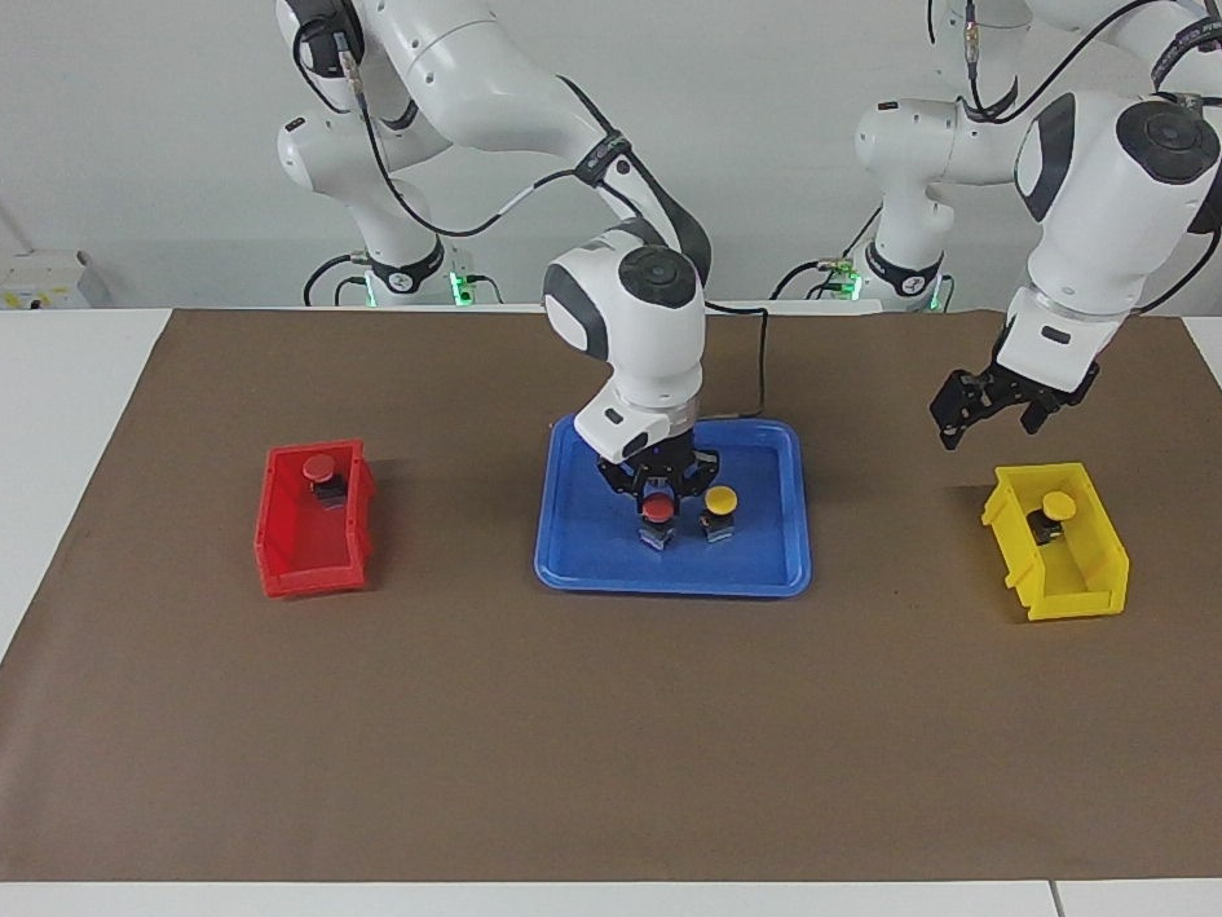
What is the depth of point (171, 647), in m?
0.910
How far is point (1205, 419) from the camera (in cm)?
113.9
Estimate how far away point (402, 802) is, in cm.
82.2
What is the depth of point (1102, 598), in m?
0.929
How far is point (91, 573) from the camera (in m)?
0.965
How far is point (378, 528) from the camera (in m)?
1.005
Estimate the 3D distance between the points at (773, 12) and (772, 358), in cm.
75.0
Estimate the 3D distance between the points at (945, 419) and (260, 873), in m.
0.795
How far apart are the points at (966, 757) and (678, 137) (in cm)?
134.6
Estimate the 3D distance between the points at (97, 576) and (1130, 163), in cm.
113.6
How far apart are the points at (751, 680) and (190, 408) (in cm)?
85.5
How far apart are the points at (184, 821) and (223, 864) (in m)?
0.066
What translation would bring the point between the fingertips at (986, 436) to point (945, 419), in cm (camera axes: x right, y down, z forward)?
-6.6, -1.3, -6.8
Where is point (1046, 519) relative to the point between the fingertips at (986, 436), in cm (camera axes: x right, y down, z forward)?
14.3, 9.6, 16.3
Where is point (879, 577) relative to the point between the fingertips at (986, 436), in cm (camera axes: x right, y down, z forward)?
-6.0, 16.8, 16.9
